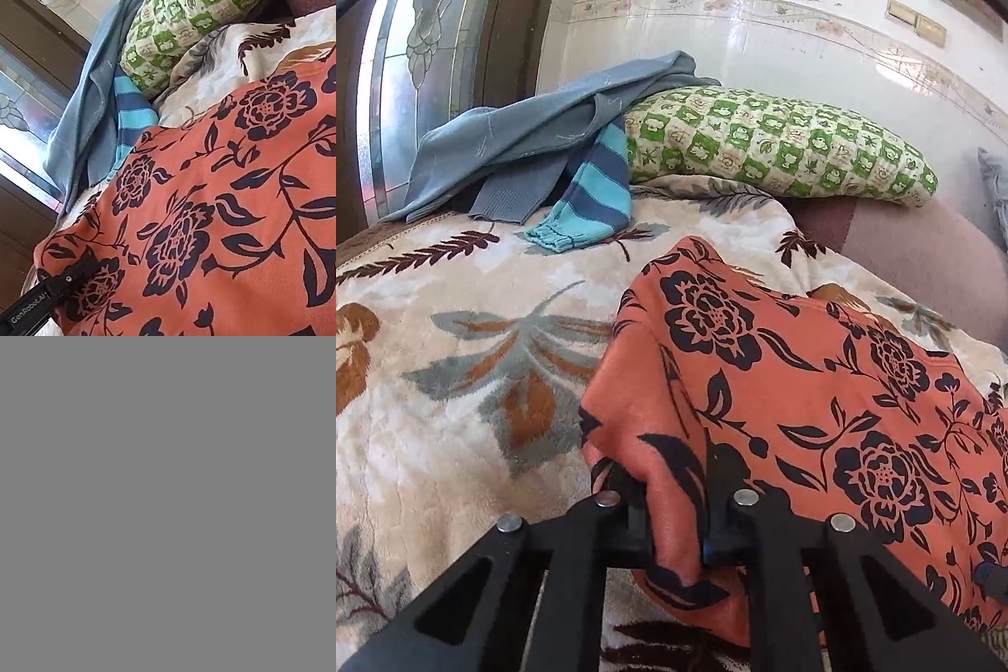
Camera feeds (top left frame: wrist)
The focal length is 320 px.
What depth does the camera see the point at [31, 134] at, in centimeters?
Around 109.7cm

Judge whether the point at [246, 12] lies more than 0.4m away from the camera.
Yes

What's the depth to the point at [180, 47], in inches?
Around 21.0in

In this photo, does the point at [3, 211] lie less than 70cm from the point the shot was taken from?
No

